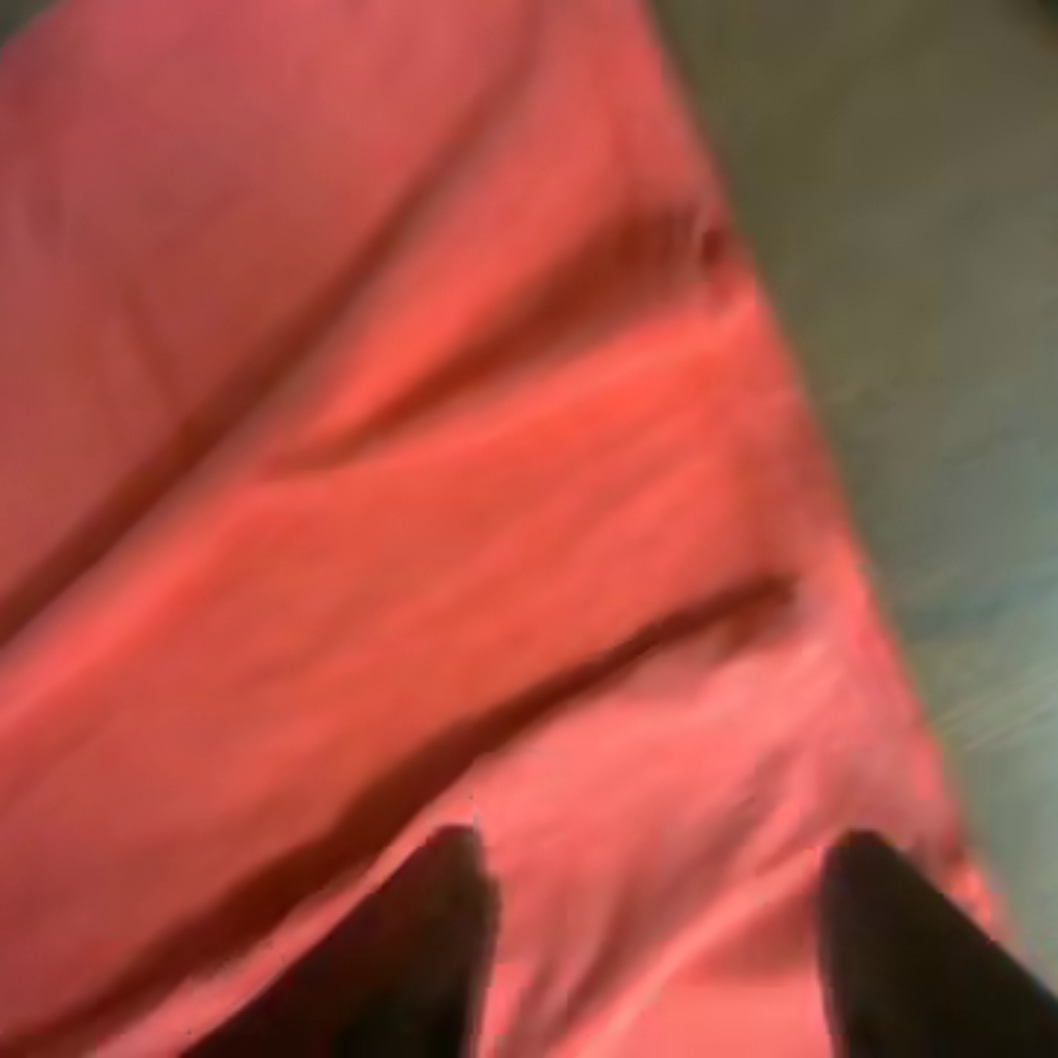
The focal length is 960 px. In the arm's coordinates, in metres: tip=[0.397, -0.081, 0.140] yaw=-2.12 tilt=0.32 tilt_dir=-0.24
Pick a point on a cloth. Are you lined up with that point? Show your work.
Cloth: at (251, 504)
Spot straight below the gripper: (715, 598)
Error right in the picture ≈ -0.120 m
Error up in the picture ≈ 0.022 m
Picture right, in the arm's axes = (cos(yaw), sin(yaw)) = (cos(-2.12), sin(-2.12)) = (-0.522, -0.853)
Picture up, in the arm's axes = (-sin(yaw), cos(yaw)) = (0.853, -0.522)
Move = error right * picture right + error up * picture up = -0.120 * (-0.522, -0.853) + 0.022 * (0.853, -0.522) = (0.081, 0.091) m
Target = tip + move = (0.397, -0.081) + (0.081, 0.091) = (0.478, 0.010) m
Distance to move = sqrt(0.081^2 + 0.091^2) = 0.122 m
Lined up (within 0.02 m)? 0.122 >= 0.02, so no
